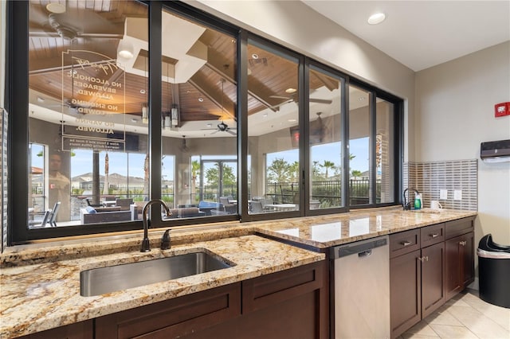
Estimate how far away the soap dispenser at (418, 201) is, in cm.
345.3
